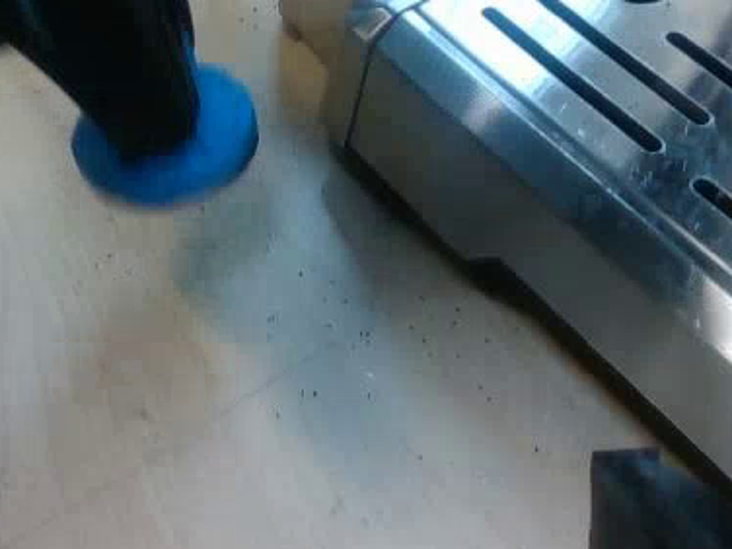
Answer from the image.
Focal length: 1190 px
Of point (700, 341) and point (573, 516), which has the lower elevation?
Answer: Point (573, 516)
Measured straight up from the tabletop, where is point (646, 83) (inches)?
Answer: 2.2 in
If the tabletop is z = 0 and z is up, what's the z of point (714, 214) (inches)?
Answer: 2.2 in
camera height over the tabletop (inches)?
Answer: 10.6 in
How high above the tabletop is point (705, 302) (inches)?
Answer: 2.1 in
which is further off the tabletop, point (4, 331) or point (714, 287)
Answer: Point (714, 287)
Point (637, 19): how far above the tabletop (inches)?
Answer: 2.3 in
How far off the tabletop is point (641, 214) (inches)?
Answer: 2.2 in
